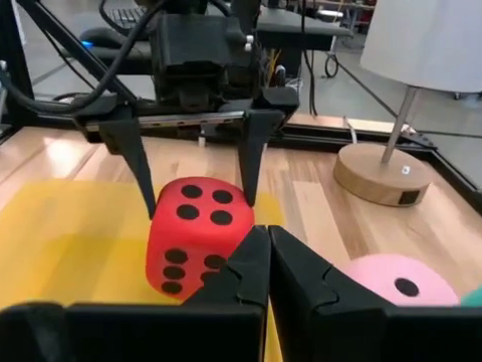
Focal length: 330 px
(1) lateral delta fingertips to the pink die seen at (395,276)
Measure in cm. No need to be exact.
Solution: Roughly 11 cm to the right for the pink die seen at (395,276).
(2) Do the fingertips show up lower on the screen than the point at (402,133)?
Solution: Yes.
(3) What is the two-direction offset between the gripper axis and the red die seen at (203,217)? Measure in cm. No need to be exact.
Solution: The sideways and vertical offset from the gripper's axis to the red die seen at (203,217) is 4 cm to the left and 5 cm down.
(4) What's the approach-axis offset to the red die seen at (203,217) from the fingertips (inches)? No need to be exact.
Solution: About 5 in, forward only.
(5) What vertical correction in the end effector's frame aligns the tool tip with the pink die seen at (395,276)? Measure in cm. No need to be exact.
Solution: In the tool frame, the vertical correction needed to align with the pink die seen at (395,276) is 10 cm down.
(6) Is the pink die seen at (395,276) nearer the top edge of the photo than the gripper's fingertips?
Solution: No.
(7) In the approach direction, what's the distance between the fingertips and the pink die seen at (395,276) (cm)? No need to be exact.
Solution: Around 11 cm forward.
